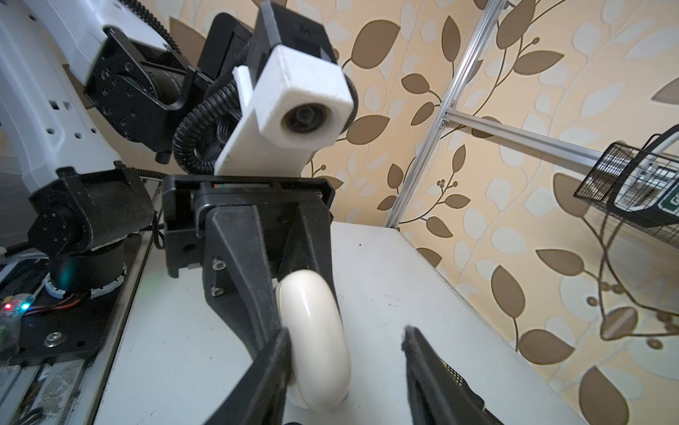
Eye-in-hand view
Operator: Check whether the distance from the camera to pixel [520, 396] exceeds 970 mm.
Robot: nope
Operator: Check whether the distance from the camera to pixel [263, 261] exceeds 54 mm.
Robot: yep
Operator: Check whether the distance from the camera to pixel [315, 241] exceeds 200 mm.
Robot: nope
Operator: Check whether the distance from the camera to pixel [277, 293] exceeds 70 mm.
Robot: yep
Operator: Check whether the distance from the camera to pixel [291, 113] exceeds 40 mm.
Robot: yep
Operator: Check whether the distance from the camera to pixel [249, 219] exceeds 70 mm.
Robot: yep
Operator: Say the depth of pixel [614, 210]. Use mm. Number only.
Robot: 369
